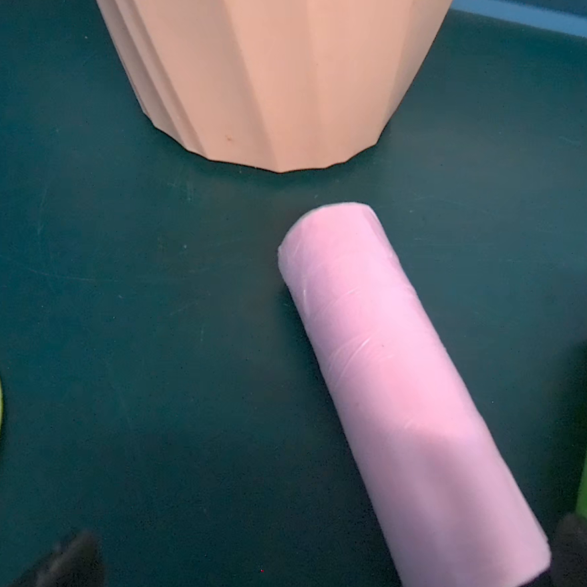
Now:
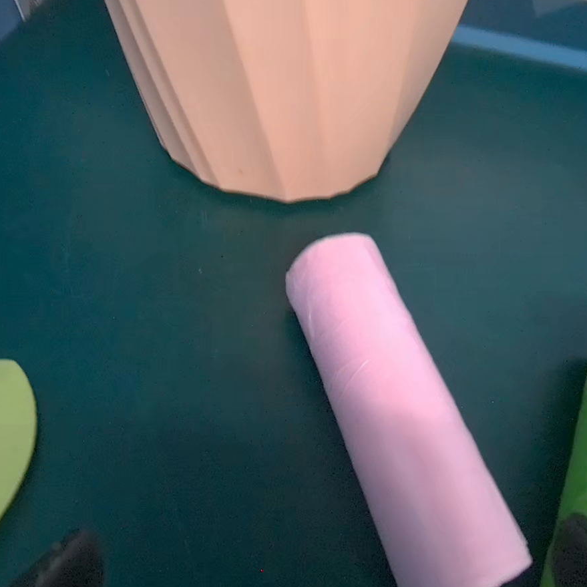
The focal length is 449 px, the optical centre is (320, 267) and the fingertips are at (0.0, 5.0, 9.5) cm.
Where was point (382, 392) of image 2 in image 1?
[384, 373]
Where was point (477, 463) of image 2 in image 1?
[490, 451]
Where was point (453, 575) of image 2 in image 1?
[465, 576]
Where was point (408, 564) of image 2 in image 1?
[415, 564]
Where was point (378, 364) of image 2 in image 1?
[380, 343]
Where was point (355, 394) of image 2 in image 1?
[355, 376]
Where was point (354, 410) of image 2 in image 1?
[353, 393]
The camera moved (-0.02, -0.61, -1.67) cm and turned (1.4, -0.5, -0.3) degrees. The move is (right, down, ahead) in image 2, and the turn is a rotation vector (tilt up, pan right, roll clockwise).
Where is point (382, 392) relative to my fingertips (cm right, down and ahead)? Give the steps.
In image 1: (384, 373)
Lens distortion: small
Corrected for the turn = (384, 373) rotated by (-1.4, 0.5, 0.3) degrees = (388, 385)
Shift in y = 385 - 392 = -7 px, too small to triangulate
Estimated depth: about 15.8 cm
Right of the camera: about 2.2 cm
Down from the camera: about 4.1 cm
From the fingertips = (right, down, depth) - fingertips = (2.2, 4.1, 15.8) - (0.0, 5.0, 9.5) = (2.2, -0.9, 6.3) cm
Between the fingers? no
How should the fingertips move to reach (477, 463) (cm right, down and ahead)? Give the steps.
In image 1: (490, 451)
Lens distortion: small
Corrected for the turn = (490, 451) rotated by (-1.4, 0.5, 0.3) degrees = (495, 466)
Shift in x = 495 - 477 = 18 px
Pixels from centre = 495 - 320 = 175 px
Depth = (focal length * move right - pixels from centre * move ahead) / shift = (449 * (-0.02) - 175 * (-1.67)) / 18 = (-8.98 - (-292.25)) / 18 = 283.27 / 18 = 15.7 cm
Right of the camera: about 5.5 cm
Down from the camera: about 6.4 cm
From the fingertips = (right, down, depth) - fingertips = (5.5, 6.4, 15.7) - (0.0, 5.0, 9.5) = (5.5, 1.4, 6.2) cm
Between the fingers? no
